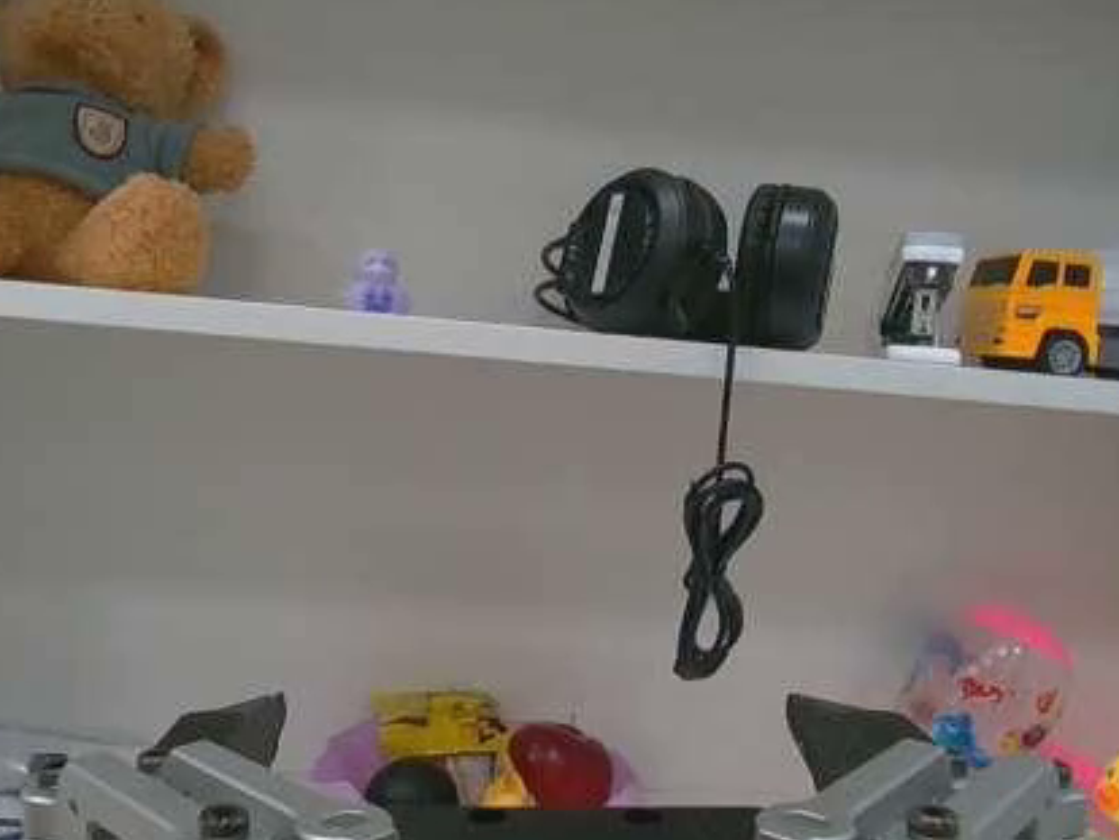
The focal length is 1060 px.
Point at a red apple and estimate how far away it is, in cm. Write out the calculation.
Location: (563, 763)
Edges: (517, 765), (612, 765)
Apparent size = 612 - 517 = 95 px
Physical size ≈ 6.3 cm
Depth = focal length × physical size / apparent size = 1060 × 6.3 / 95 = 70.3 cm
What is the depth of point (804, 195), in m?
0.597
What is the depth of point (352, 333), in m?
0.547
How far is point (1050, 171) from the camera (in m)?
0.822
